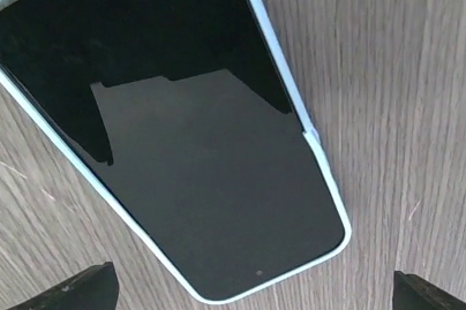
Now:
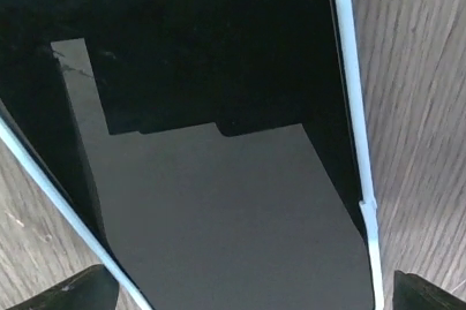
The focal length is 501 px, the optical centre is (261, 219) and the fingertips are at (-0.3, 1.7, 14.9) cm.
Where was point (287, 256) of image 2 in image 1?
[261, 189]
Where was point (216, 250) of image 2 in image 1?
[204, 192]
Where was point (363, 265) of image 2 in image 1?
[324, 191]
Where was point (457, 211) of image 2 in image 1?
[391, 136]
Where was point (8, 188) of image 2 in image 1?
[40, 168]
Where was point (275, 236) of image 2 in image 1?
[247, 173]
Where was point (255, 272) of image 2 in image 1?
[239, 208]
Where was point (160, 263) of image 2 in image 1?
[163, 210]
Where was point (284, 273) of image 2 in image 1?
[262, 206]
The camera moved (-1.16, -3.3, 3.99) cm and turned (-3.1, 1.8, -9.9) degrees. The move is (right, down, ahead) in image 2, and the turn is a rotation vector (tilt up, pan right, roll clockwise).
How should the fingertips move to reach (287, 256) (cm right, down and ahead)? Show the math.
Same point in image 1: (261, 189)
Lens distortion: small
Corrected for the turn = (261, 189) rotated by (3.1, -1.8, 9.9) degrees = (253, 161)
Parallax in y = 161 − 256 = -95 px
Pixels from centre = 161 − 219 = -58 px
Depth = (focal length × move down − pixels from centre × move ahead) ÷ parallax = (501 × (-3.3) − (-58) × 3.99) ÷ (-95) = (-1653.3 − (-231.42)) ÷ (-95) = -1421.88 ÷ (-95) = 15.0 cm
Right of the camera = (x − centre x) × depth ÷ focal length = (287 − 261) × 15.0 ÷ 501 = 0.8 cm
Down from the camera = (y − centre y) × depth ÷ focal length = (256 − 219) × 15.0 ÷ 501 = 1.1 cm
From the fingertips = (right, down, depth) − fingertips = (0.8, 1.1, 15.0) − (-0.3, 1.7, 14.9) = (1.1, -0.6, 0.1) cm
If I closed now, would that point be between the fingertips? yes
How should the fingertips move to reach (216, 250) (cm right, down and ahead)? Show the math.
Same point in image 1: (204, 192)
Lens distortion: small
Corrected for the turn = (204, 192) rotated by (3.1, -1.8, 9.9) degrees = (196, 154)
Parallax in y = 154 − 250 = -96 px
Pixels from centre = 154 − 219 = -65 px
Depth = (focal length × move down − pixels from centre × move ahead) ÷ parallax = (501 × (-3.3) − (-65) × 3.99) ÷ (-96) = (-1653.3 − (-259.35)) ÷ (-96) = -1393.95 ÷ (-96) = 14.5 cm
Right of the camera = (x − centre x) × depth ÷ focal length = (216 − 261) × 14.5 ÷ 501 = -1.3 cm
Down from the camera = (y − centre y) × depth ÷ focal length = (250 − 219) × 14.5 ÷ 501 = 0.9 cm
From the fingertips = (right, down, depth) − fingertips = (-1.3, 0.9, 14.5) − (-0.3, 1.7, 14.9) = (-1.0, -0.8, -0.4) cm
If I closed now, would that point be between the fingertips? yes
